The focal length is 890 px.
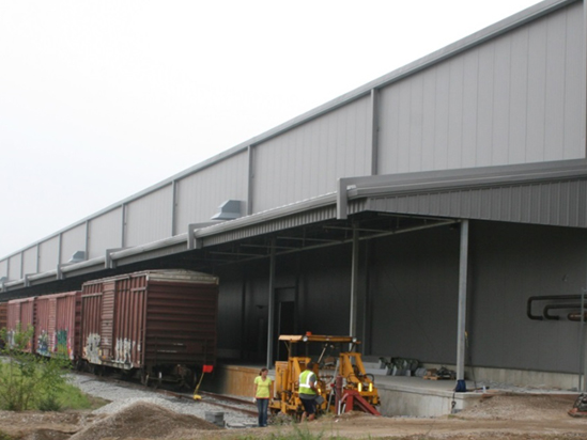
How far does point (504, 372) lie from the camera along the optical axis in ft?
77.0

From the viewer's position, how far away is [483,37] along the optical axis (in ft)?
78.9

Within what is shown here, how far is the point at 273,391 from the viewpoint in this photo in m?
21.3

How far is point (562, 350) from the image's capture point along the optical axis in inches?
839

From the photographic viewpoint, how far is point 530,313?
2241 cm

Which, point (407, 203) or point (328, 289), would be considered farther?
point (328, 289)

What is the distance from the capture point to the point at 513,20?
901 inches

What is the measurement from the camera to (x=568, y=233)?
70.1 feet

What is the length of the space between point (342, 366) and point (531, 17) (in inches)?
399

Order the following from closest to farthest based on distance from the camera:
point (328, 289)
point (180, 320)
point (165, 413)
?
point (165, 413) < point (180, 320) < point (328, 289)

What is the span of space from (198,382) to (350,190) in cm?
1374

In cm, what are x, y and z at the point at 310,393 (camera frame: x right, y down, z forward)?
(35, 355, 1821)

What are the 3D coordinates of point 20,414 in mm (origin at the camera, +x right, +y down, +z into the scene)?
(-6188, 4437, 20599)

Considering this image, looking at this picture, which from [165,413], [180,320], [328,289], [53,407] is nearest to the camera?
[165,413]

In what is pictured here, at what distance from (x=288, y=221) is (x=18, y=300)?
115 ft

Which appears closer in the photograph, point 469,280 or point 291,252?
point 469,280

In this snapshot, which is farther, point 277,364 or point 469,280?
point 469,280

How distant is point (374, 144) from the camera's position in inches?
1149

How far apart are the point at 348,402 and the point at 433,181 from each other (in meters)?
5.08

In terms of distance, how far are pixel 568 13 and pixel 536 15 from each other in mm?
968

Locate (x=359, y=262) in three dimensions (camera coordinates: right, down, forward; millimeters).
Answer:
(2368, 1508, 31786)

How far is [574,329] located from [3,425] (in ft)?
42.6

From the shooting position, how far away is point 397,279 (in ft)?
95.5
